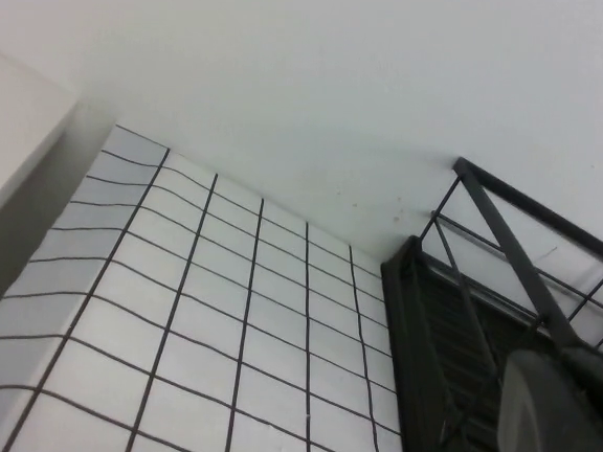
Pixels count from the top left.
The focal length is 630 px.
### From this vantage point, how far off is the spot at (490, 150) (cm)? Just the number.
59.5

### whats closer to the camera the spot at (115, 127) or the spot at (309, 412)
spot at (309, 412)

### Is distance camera to the spot at (230, 251) smaller than 30 centimetres?
No.

### The spot at (304, 419): less than 51 centimetres from camera?
Yes.

